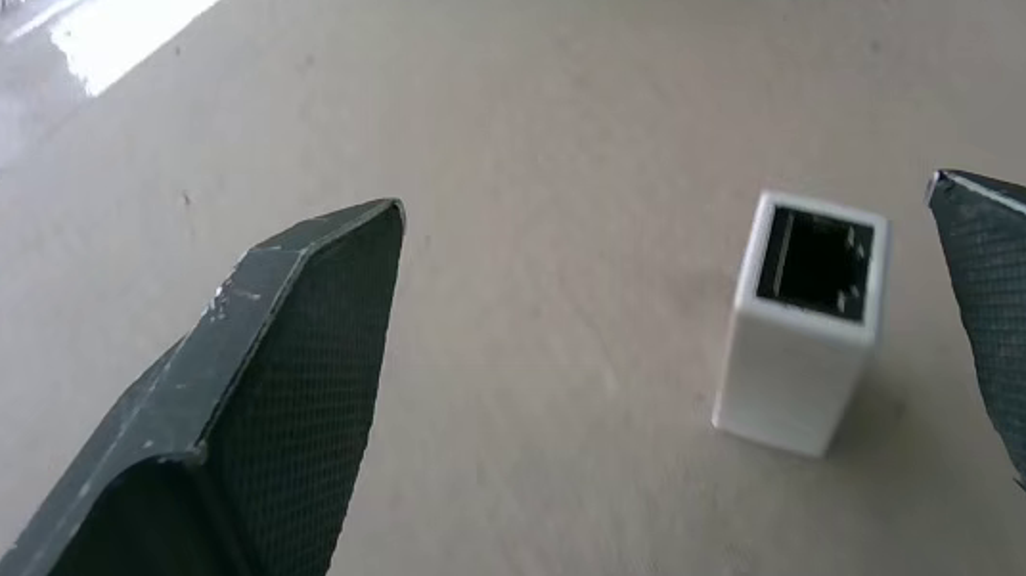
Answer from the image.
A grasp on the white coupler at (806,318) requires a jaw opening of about 0.017 metres.
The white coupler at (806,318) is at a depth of 0.090 metres.
